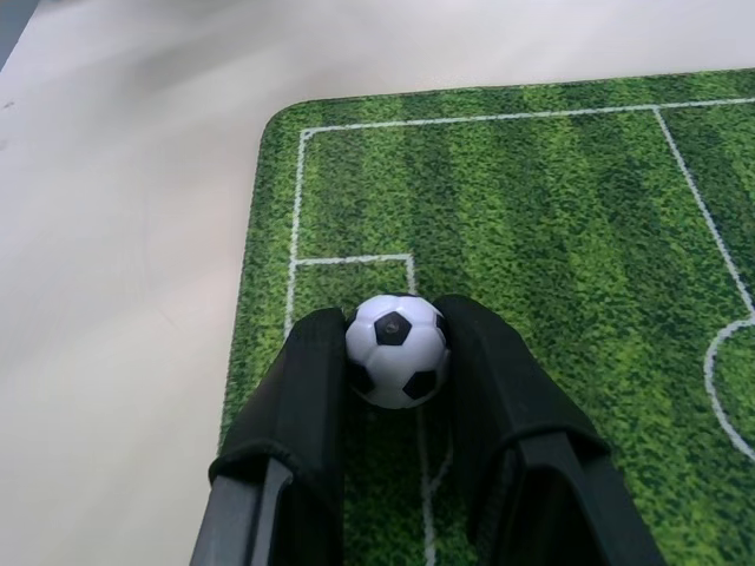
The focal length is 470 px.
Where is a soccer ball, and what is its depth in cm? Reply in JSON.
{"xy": [396, 342], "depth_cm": 8.1}
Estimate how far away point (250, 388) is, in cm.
10.1
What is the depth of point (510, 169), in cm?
13.5
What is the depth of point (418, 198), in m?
0.132
